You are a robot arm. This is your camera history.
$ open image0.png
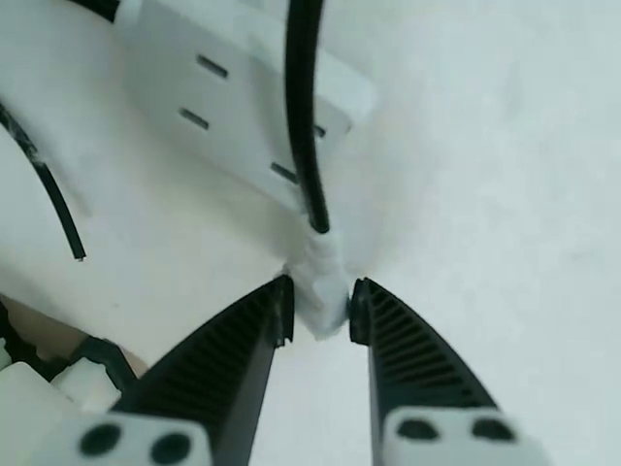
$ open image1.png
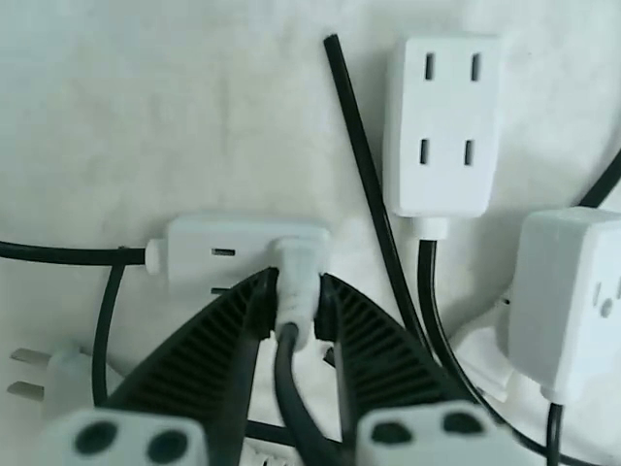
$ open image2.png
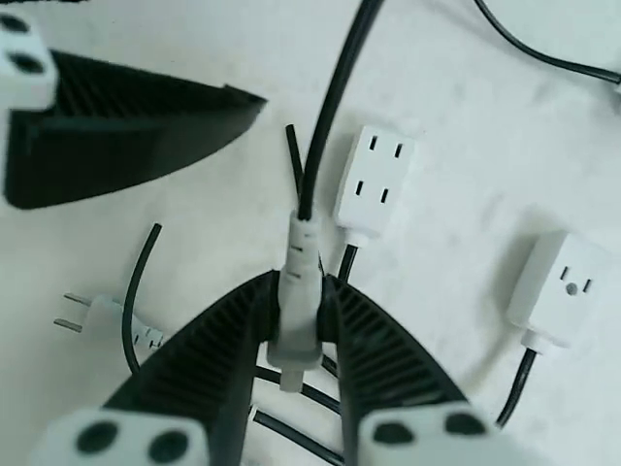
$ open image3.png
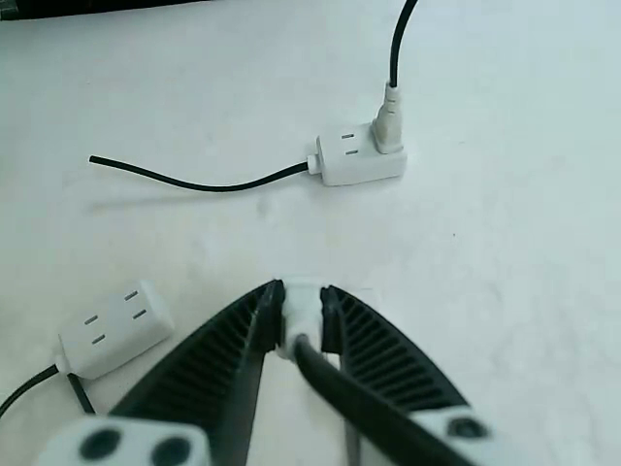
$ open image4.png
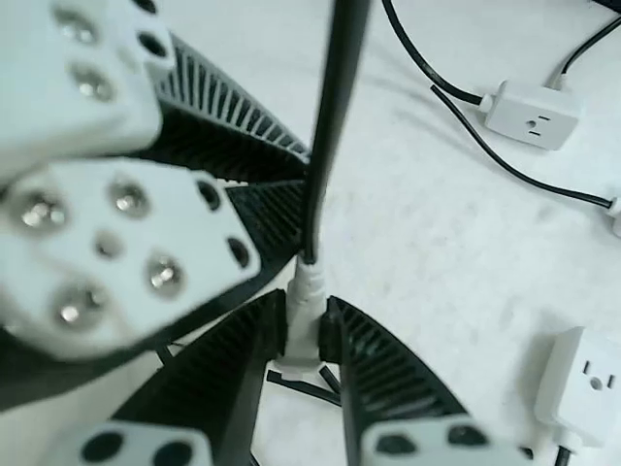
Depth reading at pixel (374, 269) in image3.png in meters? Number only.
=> 0.235
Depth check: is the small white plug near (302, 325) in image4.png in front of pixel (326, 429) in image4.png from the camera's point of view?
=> yep
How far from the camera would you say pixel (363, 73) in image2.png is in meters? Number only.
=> 0.231
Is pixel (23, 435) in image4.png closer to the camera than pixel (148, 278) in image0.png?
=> nope
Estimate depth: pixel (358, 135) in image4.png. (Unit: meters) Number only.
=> 0.285
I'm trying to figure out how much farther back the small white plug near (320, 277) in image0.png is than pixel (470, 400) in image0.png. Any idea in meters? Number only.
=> 0.042
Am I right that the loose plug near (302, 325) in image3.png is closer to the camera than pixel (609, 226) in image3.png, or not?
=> yep
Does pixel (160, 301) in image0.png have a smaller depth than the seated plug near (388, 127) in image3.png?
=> yep
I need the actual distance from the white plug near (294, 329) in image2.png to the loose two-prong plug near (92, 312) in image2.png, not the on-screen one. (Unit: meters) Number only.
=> 0.139
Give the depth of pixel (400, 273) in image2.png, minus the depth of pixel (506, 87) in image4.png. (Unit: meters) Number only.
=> -0.042
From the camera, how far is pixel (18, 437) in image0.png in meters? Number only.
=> 0.167
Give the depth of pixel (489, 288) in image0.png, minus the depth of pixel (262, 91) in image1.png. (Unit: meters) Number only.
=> -0.021
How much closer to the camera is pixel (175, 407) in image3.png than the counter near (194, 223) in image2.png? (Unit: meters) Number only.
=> 0.143
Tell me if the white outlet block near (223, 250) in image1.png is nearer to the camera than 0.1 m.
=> nope
